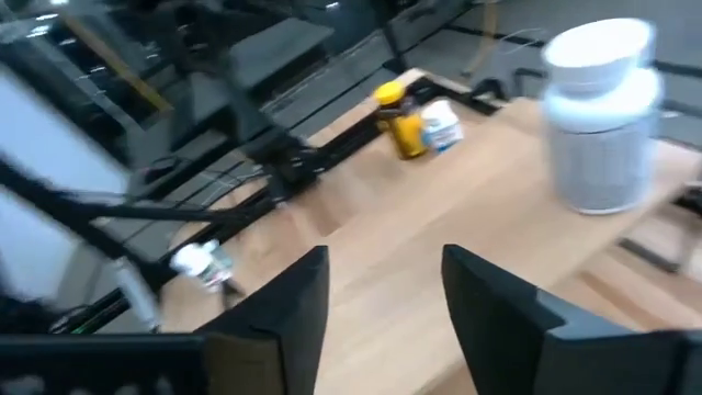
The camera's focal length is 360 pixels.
### How far is the spot at x=568, y=225 from where the picture was taken in inches?
11.1

### How far is the spot at x=89, y=294 from where the picture was taken in inches?
106.4

### How far is the spot at x=290, y=284 from where the picture was taken in inches?
3.0

